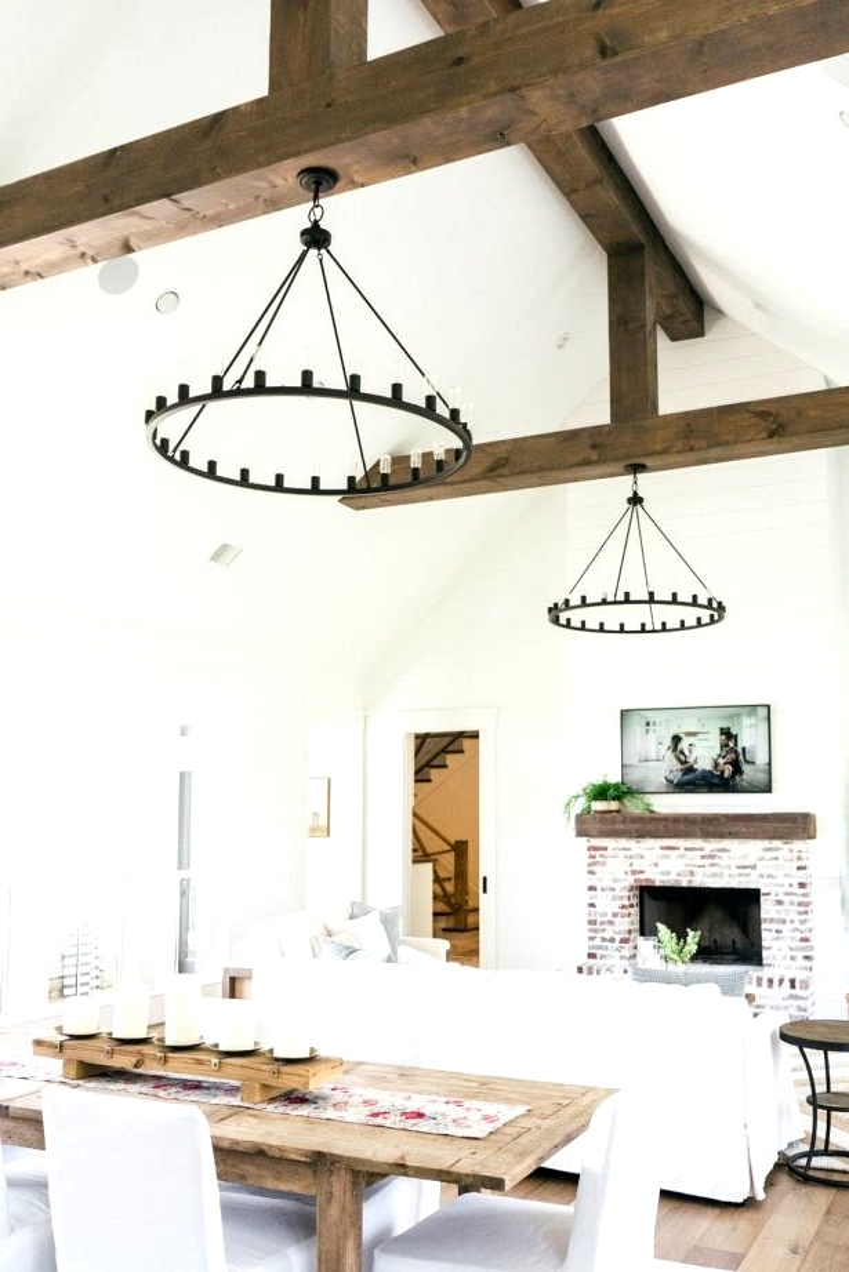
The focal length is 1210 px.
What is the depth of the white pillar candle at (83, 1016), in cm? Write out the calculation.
Opposite edges: (81, 996), (81, 1037)
True size ≈ 10.8 cm
Size in pixels = 1037 − 996 = 41 px
Distance = focal length × true size ÷ size in pixels = 1210 × 10.8 ÷ 41 = 318.7 cm
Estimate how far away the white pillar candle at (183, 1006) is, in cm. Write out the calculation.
Opposite edges: (183, 974), (182, 1047)
True size ≈ 18.4 cm
Size in pixels = √((183 − 182)² + (1047 − 974)²) = 73 px
Distance = focal length × true size ÷ size in pixels = 1210 × 18.4 ÷ 73 = 305.0 cm
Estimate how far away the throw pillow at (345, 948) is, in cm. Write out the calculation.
Opposite edges: (316, 945), (368, 954)
True size ≈ 28.2 cm
Size in pixels = √((368 − 316)² + (954 − 945)²) = 53 px
Distance = focal length × true size ÷ size in pixels = 1210 × 28.2 ÷ 53 = 643.8 cm
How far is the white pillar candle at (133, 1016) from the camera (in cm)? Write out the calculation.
Opposite edges: (132, 986), (129, 1040)
True size ≈ 14.0 cm
Size in pixels = √((132 − 129)² + (1040 − 986)²) = 54 px
Distance = focal length × true size ÷ size in pixels = 1210 × 14.0 ÷ 54 = 313.7 cm
